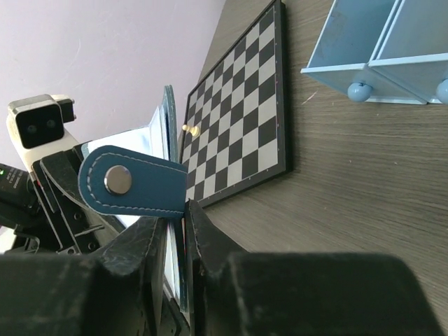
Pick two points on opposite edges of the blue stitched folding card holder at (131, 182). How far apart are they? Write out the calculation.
Actual size: about 2.1 cm
Opposite edges: (130, 214), (133, 151)
Apparent size = sqrt((133 - 130)^2 + (214 - 151)^2) = 63 px
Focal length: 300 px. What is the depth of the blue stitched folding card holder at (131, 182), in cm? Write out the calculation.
Depth = focal length * actual size / apparent size = 300 * 2.1 / 63 = 10.0 cm
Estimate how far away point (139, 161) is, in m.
0.10
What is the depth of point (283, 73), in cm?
40.7
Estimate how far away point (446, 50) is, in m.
0.23
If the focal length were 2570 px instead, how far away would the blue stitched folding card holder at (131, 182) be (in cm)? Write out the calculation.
Depth = focal length * actual size / apparent size = 2570 * 2.1 / 63 = 85.7 cm
